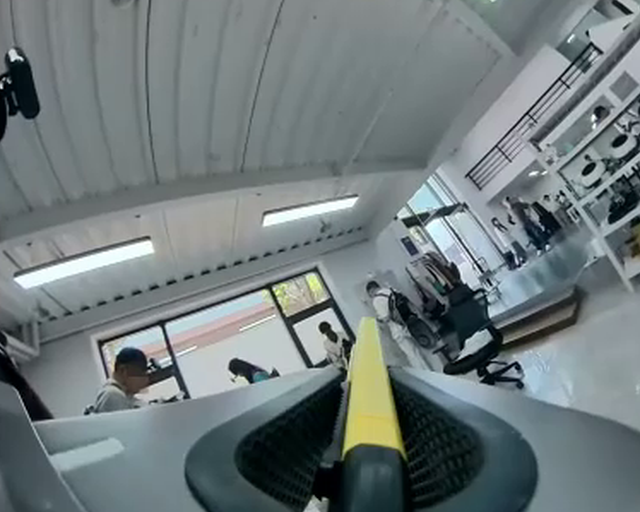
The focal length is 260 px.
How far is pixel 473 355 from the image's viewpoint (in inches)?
77.65

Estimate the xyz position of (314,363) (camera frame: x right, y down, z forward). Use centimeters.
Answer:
(-12.2, 166.2, 384.9)

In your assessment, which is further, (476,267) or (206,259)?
(476,267)

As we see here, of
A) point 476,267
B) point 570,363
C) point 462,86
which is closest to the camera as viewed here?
point 570,363

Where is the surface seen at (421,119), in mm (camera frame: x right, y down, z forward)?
(1191, -1671, 2699)

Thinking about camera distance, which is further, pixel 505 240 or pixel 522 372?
pixel 505 240

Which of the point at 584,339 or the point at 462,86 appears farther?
the point at 462,86

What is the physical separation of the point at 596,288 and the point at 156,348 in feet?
18.704

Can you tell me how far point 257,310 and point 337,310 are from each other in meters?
1.331

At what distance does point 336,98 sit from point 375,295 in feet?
8.185

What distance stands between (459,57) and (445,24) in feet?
1.732

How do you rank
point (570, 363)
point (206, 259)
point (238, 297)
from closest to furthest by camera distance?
point (570, 363) → point (206, 259) → point (238, 297)

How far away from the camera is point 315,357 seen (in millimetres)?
3909

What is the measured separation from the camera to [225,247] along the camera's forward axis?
3301 mm

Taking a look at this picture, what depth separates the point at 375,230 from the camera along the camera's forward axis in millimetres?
4901

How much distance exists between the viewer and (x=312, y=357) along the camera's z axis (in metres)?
3.899

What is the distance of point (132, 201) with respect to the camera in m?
1.816

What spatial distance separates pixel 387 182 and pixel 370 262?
5.394ft

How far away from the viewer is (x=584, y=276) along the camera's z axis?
2.124 m

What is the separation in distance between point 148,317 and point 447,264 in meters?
5.349

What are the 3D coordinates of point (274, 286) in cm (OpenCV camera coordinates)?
(-74.7, 50.5, 424.5)

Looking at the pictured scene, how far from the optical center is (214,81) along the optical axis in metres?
1.447

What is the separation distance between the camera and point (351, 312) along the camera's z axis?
13.949 feet
